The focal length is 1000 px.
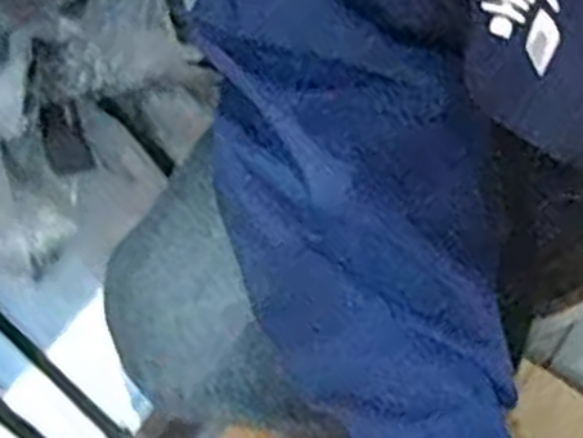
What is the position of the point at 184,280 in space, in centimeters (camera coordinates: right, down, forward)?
(-5.3, 3.0, 50.3)

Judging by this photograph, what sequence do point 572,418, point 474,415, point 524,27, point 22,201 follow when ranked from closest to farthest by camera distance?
point 524,27
point 474,415
point 572,418
point 22,201

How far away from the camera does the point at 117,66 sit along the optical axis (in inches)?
25.19

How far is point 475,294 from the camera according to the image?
43.8 centimetres

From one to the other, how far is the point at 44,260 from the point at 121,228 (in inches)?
2.09

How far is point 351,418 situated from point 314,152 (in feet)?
0.382

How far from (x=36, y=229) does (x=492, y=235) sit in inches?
12.60

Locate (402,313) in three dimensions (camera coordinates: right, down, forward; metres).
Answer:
(0.049, 0.042, 0.439)

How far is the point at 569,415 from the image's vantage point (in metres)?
0.564

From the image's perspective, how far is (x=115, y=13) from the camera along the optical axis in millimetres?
631

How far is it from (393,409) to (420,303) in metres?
0.048

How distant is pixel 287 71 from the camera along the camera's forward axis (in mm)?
423

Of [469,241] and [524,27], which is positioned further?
[469,241]

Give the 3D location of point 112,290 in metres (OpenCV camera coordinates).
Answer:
(-0.094, 0.038, 0.538)

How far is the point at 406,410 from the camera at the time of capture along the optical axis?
43.4cm

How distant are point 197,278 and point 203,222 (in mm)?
28

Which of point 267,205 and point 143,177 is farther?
point 143,177

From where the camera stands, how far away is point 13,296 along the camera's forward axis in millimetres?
639

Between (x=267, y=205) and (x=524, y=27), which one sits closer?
(x=524, y=27)

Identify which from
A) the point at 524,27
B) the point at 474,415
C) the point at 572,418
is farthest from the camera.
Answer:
the point at 572,418

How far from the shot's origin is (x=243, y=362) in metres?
0.501

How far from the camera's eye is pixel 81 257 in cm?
65.7

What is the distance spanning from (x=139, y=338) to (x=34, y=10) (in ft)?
0.653
